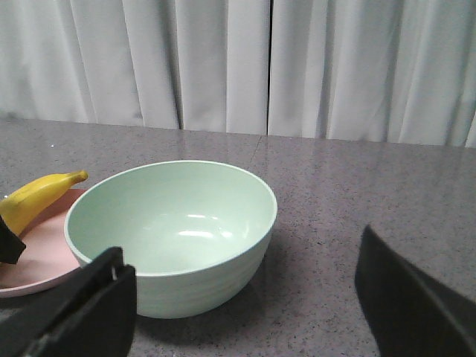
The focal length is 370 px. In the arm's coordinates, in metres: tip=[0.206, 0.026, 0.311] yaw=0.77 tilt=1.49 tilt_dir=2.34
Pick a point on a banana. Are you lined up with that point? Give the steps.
Banana: at (34, 199)
Spot straight below the gripper: below the picture
Error right in the picture ≈ -0.269 m
Error up in the picture ≈ 0.323 m
Picture right, in the arm's axes = (cos(yaw), sin(yaw)) = (cos(0.77), sin(0.77)) = (0.718, 0.696)
Picture up, in the arm's axes = (-sin(yaw), cos(yaw)) = (-0.696, 0.718)
Move = error right · picture right + error up · picture up = -0.269 · (0.718, 0.696) + 0.323 · (-0.696, 0.718) = (-0.418, 0.045) m
Target = tip + move = (0.206, 0.026) + (-0.418, 0.045) = (-0.212, 0.071) m
Length of the move = √((-0.418)² + 0.045²) = 0.420 m
Lined up (within 0.02 m)? 0.420 ≥ 0.02, so no
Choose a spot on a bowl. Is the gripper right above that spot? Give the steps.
Bowl: at (175, 230)
Spot straight below the gripper: below the picture
Error right in the picture ≈ -0.083 m
Error up in the picture ≈ 0.277 m
Picture right, in the arm's axes = (cos(yaw), sin(yaw)) = (cos(0.77), sin(0.77)) = (0.718, 0.696)
Picture up, in the arm's axes = (-sin(yaw), cos(yaw)) = (-0.696, 0.718)
Move = error right · picture right + error up · picture up = -0.083 · (0.718, 0.696) + 0.277 · (-0.696, 0.718) = (-0.252, 0.141) m
Target = tip + move = (0.206, 0.026) + (-0.252, 0.141) = (-0.046, 0.167) m
Length of the move = √((-0.252)² + 0.141²) = 0.289 m
Lined up (within 0.02 m)? 0.289 ≥ 0.02, so no
